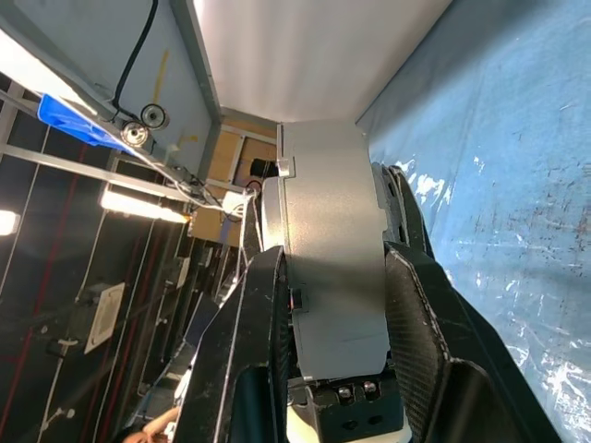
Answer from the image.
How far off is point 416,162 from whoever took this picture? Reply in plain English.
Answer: I'd say 52.0 centimeters.
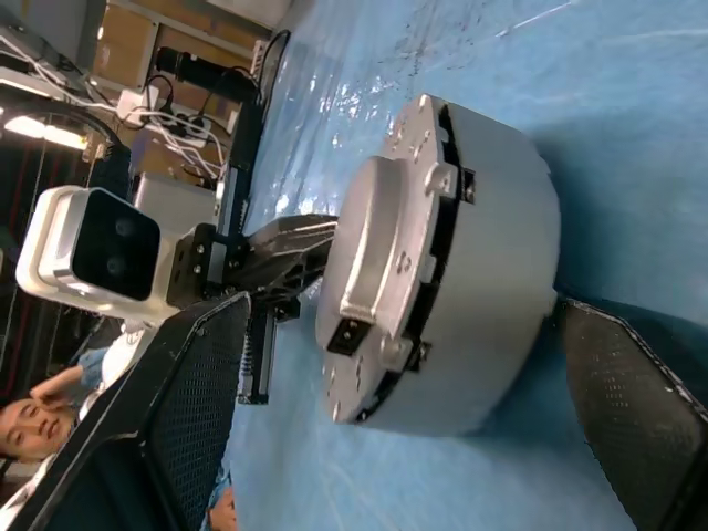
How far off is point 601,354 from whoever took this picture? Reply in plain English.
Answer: I'd say 7.9 centimeters.
